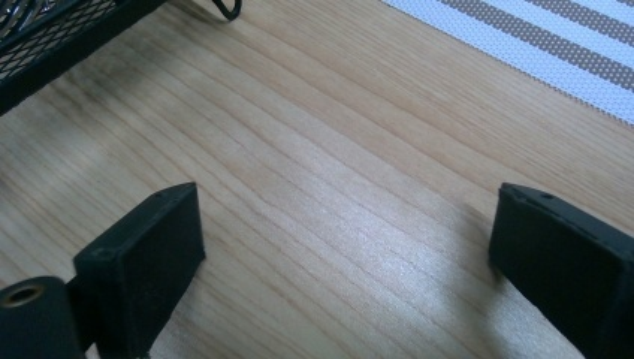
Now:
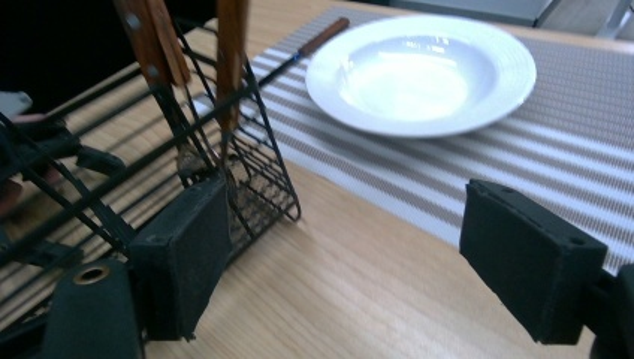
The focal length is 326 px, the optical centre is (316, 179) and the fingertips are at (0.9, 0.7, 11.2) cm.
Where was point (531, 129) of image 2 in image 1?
out of view
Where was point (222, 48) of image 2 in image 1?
out of view
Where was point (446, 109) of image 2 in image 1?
out of view
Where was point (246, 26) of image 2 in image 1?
out of view
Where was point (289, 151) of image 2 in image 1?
out of view
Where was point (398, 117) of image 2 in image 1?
out of view
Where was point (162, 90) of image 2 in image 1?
out of view
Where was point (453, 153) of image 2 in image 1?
out of view
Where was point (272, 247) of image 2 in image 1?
[185, 62]
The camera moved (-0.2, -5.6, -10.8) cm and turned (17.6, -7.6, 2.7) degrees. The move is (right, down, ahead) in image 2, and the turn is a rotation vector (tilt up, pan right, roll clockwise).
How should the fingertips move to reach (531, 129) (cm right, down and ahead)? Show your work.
Same point in image 1: out of view, so can't triangulate
Estimated depth ~ 29.1 cm
Right of the camera ~ 19.4 cm
Down from the camera ~ -4.5 cm
Offset = (right, down, depth) - fingertips = (19.4, -4.5, 29.1) - (0.9, 0.7, 11.2) = (18.5, -5.2, 17.9) cm
Would closing now pinch that exact spot? no
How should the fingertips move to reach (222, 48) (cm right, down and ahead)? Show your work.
Same point in image 1: out of view, so can't triangulate
Estimated depth ~ 14.7 cm
Right of the camera = (x - centre x) * depth / focal length = (222 - 316) * 14.7 / 326 = -4.2 cm
Down from the camera = (y - centre y) * depth / focal length = (48 - 179) * 14.7 / 326 = -5.9 cm
Offset = (right, down, depth) - fingertips = (-4.2, -5.9, 14.7) - (0.9, 0.7, 11.2) = (-5.1, -6.6, 3.5) cm
Would closing now pinch that exact spot? no
